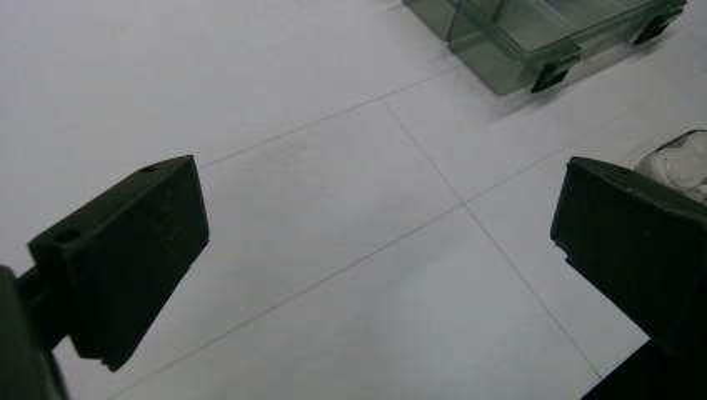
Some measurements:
Q1. Which of the dish at pixel (679,162) and the surface at (621,267) is the camera farther from?
A1. The dish at pixel (679,162)

Q2. how far away is the surface at (227,62) from the camera in this shot
Answer in cm.
A2. Roughly 24.9 cm

Q3. Tell me which of the surface at (496,384) and the surface at (491,75) sits nearer to the lens.
A3. The surface at (496,384)

Q4. Find the distance between the surface at (442,24) and the camera. Answer in cm.
A4. Roughly 27.2 cm

Q5. What's the distance from my viewpoint to the surface at (559,125) in cm?
A5. Roughly 24.8 cm

Q6. Is it more than 20 cm from the camera to the surface at (399,40)? Reply YES or NO.
A6. YES

Q7. Calculate the distance from the surface at (399,40) to the dish at pixel (679,162). Answer in cm.
A7. Roughly 19.9 cm

